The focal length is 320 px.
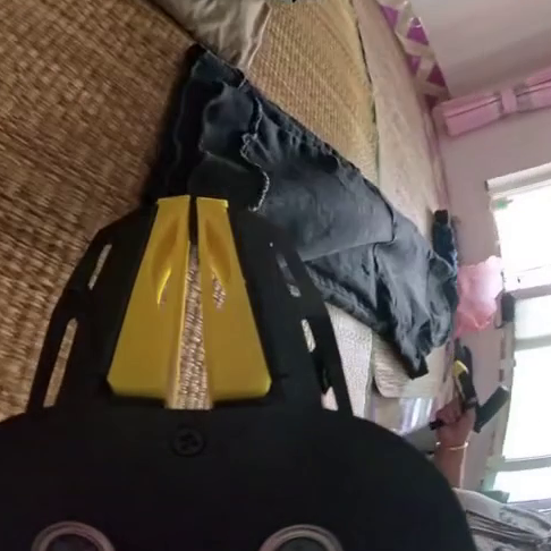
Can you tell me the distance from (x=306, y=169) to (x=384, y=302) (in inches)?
15.69

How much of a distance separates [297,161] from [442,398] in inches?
76.63

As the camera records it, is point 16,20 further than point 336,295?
No

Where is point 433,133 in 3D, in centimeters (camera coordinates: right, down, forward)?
(169.1, -132.6, 291.1)

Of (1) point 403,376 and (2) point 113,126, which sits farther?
(1) point 403,376

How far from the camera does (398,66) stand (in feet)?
6.46

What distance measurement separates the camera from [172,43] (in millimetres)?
298

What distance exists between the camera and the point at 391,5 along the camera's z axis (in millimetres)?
2253

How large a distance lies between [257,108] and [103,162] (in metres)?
0.22

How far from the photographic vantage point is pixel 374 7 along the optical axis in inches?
76.58

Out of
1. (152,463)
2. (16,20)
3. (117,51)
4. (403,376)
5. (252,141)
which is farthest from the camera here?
(403,376)

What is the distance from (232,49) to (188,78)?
0.09 metres

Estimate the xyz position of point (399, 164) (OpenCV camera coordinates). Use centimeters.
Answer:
(51.6, -41.3, 120.9)

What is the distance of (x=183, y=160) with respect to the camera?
0.924 ft

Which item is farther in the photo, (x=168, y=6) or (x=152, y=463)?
(x=168, y=6)

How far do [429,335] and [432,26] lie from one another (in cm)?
304.5

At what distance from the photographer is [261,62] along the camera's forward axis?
1.465 ft

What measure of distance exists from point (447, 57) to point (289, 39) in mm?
3376

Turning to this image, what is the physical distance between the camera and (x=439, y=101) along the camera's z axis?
326.3 cm

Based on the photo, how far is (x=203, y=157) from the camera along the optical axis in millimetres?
286

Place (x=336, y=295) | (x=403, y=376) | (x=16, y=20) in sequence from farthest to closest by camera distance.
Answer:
(x=403, y=376), (x=336, y=295), (x=16, y=20)

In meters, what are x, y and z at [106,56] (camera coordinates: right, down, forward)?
(-0.161, -0.212, 0.230)

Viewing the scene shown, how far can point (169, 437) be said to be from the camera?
54 millimetres
